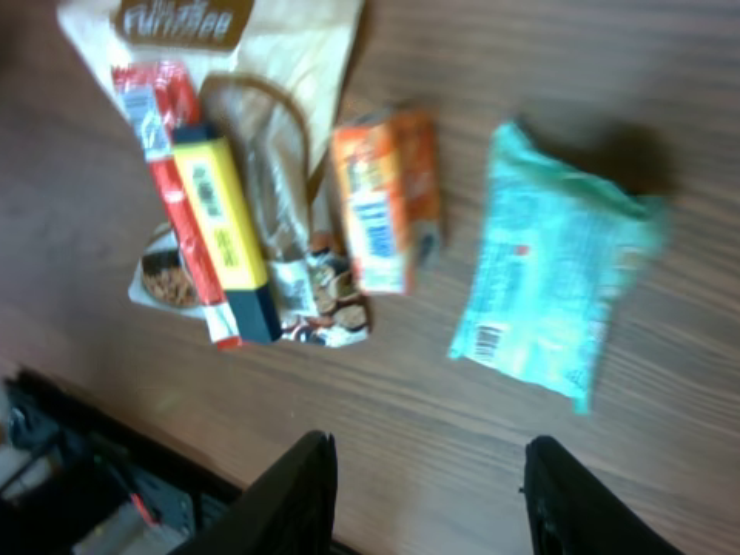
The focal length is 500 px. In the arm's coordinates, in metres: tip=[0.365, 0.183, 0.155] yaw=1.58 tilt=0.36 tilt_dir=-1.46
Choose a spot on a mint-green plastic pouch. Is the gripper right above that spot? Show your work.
Mint-green plastic pouch: at (574, 233)
Where the gripper would land: (551, 225)
Gap right in the image ~ 0.009 m
Gap up in the image ~ -0.001 m
Image right, in the arm's axes = (cos(yaw), sin(yaw)) = (cos(1.58), sin(1.58)) = (-0.009, 1.000)
Image up, in the arm's axes = (-sin(yaw), cos(yaw)) = (-1.000, -0.009)
Move = gap right * image right + gap up * image up = 0.009 * (-0.009, 1.000) + (-0.001) * (-1.000, -0.009) = (0.001, 0.009) m
Goal = tip + move = (0.365, 0.183) + (0.001, 0.009) = (0.366, 0.192) m
Distance to move = sqrt(0.001**2 + 0.009**2) = 0.009 m
Lined up (within 0.02 m)? 0.009 < 0.02, so yes
